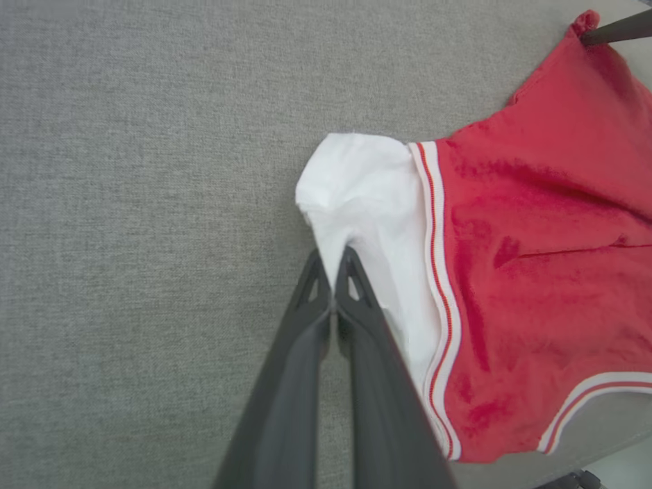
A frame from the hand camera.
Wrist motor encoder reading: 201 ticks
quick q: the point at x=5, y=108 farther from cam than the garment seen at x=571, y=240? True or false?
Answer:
False
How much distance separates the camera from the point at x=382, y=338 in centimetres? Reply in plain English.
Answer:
In this image, the depth of the point at x=382, y=338 is roughly 7.2 cm.
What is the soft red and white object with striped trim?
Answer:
It is a piece of fabric that looks like a garment.
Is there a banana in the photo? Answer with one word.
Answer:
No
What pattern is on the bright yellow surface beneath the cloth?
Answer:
The surface beneath the cloth is plain grey, not bright yellow.
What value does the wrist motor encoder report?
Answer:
201 ticks
